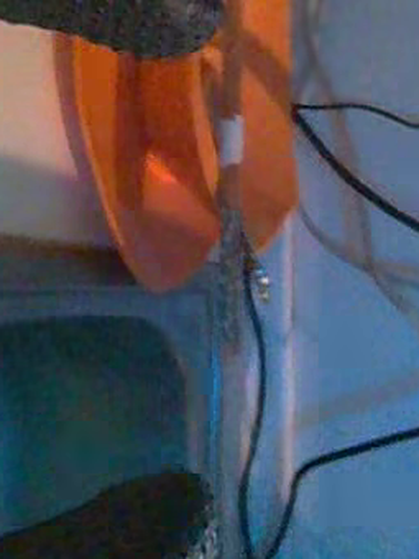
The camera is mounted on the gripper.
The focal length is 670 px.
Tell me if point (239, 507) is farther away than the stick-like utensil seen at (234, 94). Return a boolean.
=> true
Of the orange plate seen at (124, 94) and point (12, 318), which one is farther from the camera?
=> the orange plate seen at (124, 94)
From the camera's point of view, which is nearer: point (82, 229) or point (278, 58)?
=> point (82, 229)
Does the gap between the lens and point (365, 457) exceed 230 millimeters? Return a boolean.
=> true
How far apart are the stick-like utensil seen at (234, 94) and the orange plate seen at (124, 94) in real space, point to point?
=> 63 millimeters
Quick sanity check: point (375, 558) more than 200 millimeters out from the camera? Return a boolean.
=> true
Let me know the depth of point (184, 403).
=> 448 millimeters
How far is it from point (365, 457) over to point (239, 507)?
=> 103 millimeters
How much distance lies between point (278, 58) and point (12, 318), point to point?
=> 266 millimeters
